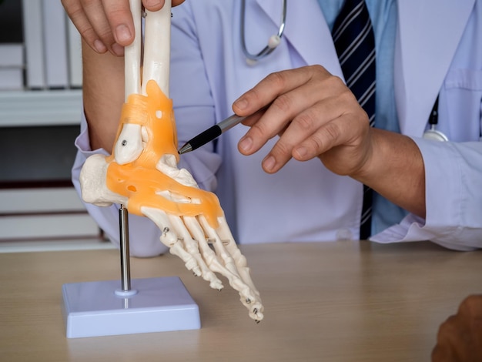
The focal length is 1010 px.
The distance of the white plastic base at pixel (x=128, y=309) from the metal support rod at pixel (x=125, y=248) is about 8.1 centimetres.
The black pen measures 1.2 centimetres across.
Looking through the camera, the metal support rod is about 91.7 centimetres away.
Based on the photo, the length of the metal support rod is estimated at 7.7 centimetres.
